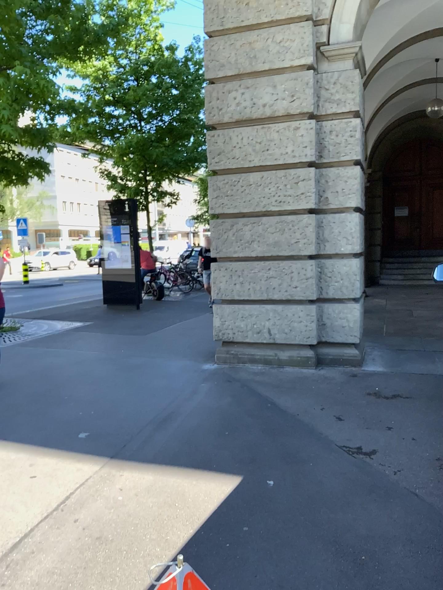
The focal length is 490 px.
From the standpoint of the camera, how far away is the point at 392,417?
406cm

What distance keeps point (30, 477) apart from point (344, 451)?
81.7 inches

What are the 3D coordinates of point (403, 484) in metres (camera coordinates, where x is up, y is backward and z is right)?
(-1.15, -2.97, 1.09)

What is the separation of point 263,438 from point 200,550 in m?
1.43

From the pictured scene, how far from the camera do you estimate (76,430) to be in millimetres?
3867

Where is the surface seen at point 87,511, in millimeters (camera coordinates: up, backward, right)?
(-1178, -2666, -726)

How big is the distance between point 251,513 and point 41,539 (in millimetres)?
1063

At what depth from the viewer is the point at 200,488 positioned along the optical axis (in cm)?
292

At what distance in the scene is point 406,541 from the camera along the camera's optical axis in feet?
7.89

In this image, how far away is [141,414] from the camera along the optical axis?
13.8 ft

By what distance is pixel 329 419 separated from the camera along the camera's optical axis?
4.06 m

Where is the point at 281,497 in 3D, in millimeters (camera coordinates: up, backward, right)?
(-1166, -2816, 336)

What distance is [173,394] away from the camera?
477cm

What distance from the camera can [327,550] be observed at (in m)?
2.33

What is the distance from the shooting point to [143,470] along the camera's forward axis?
318 centimetres
